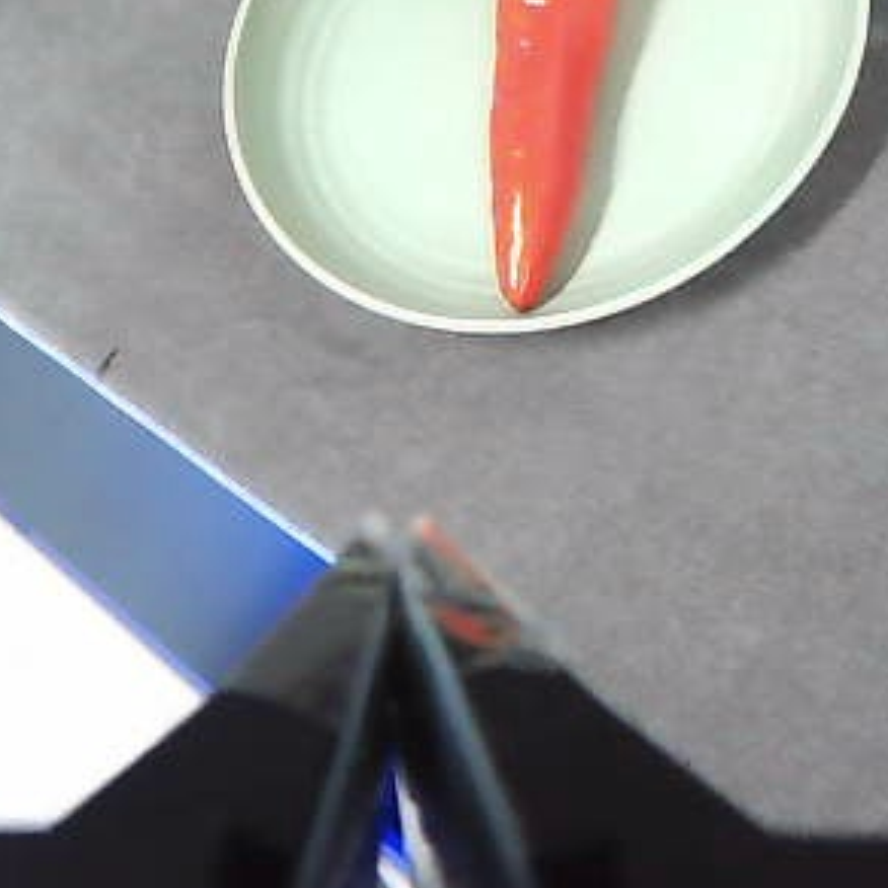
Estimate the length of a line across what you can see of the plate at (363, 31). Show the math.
Actual size ≈ 19.7 cm
Edges: (225, 73), (866, 33)
Apparent size = √((866 − 225)² + (73 − 33)²) = 642 px
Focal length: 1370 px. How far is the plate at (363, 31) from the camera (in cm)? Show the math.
Distance = focal length × actual size / apparent size = 1370 × 19.7 / 642 = 42.0 cm
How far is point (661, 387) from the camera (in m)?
0.387
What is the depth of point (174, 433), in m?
0.428
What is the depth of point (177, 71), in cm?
48.6
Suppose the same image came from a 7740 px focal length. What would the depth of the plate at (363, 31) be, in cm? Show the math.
Distance = focal length × actual size / apparent size = 7740 × 19.7 / 642 = 237.5 cm
